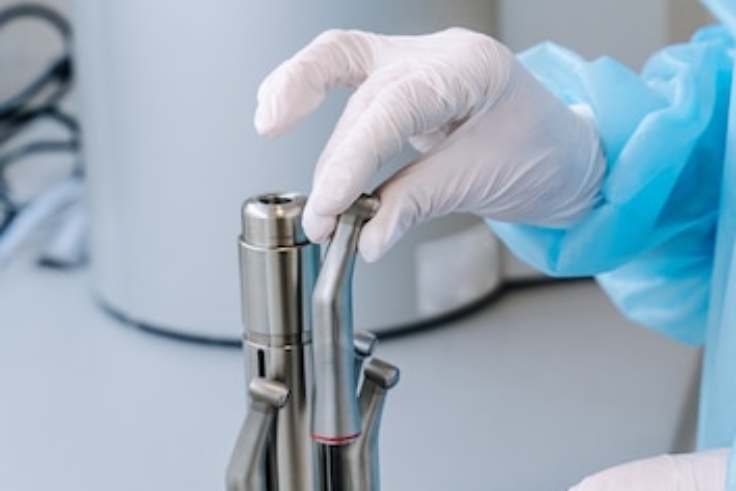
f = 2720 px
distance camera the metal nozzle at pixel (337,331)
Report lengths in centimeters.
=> 97.9 cm
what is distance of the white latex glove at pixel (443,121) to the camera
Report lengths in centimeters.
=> 103.2 cm
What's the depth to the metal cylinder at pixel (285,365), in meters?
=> 1.004 m
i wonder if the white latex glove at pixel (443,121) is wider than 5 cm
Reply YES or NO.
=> YES
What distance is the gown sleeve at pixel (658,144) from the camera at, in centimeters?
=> 113.8 cm
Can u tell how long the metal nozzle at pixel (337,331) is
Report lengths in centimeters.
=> 8.8 cm
